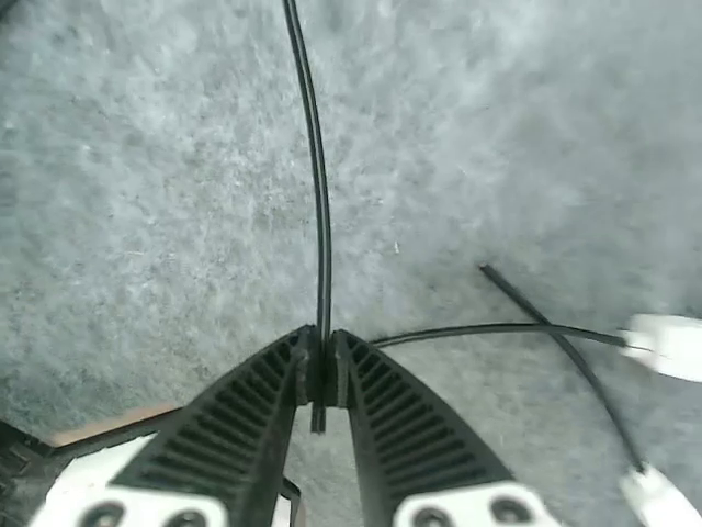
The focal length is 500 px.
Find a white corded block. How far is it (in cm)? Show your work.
Pixel: (664, 343)
Edges: (660, 372), (666, 316)
Apparent span = √((666 − 660)² + (372 − 316)²) = 56 px
Physical span ≈ 2.3 cm
Distance = focal length × physical span / apparent span = 500 × 2.3 / 56 = 20.5 cm
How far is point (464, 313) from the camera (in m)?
0.21
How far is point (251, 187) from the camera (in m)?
0.19
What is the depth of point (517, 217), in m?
0.20
